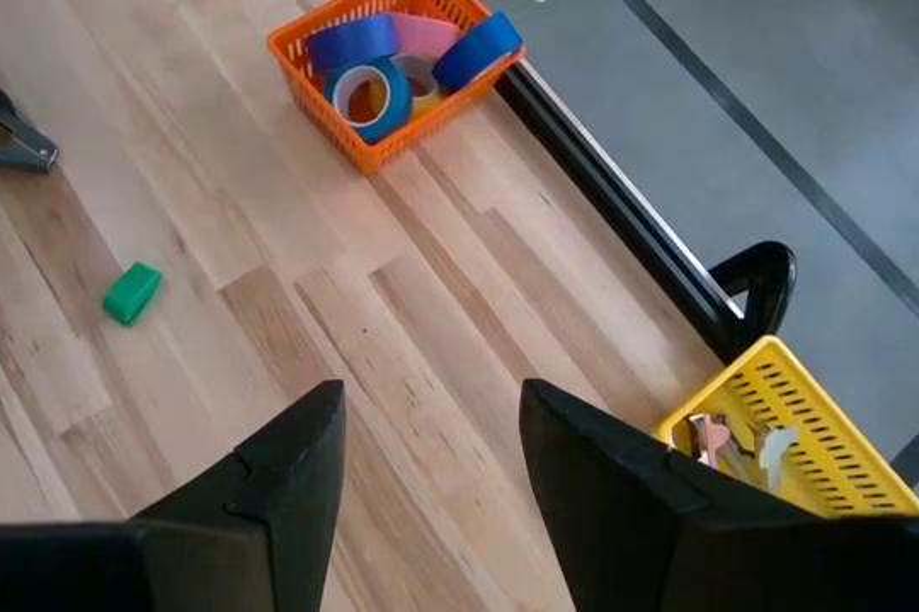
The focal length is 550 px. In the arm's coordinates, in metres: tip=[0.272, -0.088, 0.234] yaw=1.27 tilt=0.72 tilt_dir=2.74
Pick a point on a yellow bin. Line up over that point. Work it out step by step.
Yellow bin: at (841, 481)
Going straight down, the gripper lands at: (368, 475)
Offset right in the image ≈ 0.311 m
Offset up in the image ≈ -0.002 m
Image right, in the arm's axes = (cos(yaw), sin(yaw)) = (cos(1.27), sin(1.27)) = (0.296, 0.955)
Image up, in the arm's axes = (-sin(yaw), cos(yaw)) = (-0.955, 0.296)
Move = offset right × image right + offset up × image up = 0.311 × (0.296, 0.955) + (-0.002) × (-0.955, 0.296) = (0.094, 0.296) m
Target = tip + move = (0.272, -0.088) + (0.094, 0.296) = (0.366, 0.208) m
Distance to move = √(0.094² + 0.296²) = 0.311 m
Lined up before the move (within 0.02 m)? 0.311 ≥ 0.02, so no
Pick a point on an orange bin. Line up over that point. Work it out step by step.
Orange bin: at (300, 68)
Going straight down, the gripper lands at: (368, 475)
Offset right in the image ≈ -0.056 m
Offset up in the image ≈ 0.278 m
Image right, in the arm's axes = (cos(yaw), sin(yaw)) = (cos(1.27), sin(1.27)) = (0.296, 0.955)
Image up, in the arm's axes = (-sin(yaw), cos(yaw)) = (-0.955, 0.296)
Move = offset right × image right + offset up × image up = -0.056 × (0.296, 0.955) + 0.278 × (-0.955, 0.296) = (-0.282, 0.029) m
Target = tip + move = (0.272, -0.088) + (-0.282, 0.029) = (-0.010, -0.059) m
Distance to move = √((-0.282)² + 0.029²) = 0.283 m
Lined up before the move (within 0.02 m)? 0.283 ≥ 0.02, so no
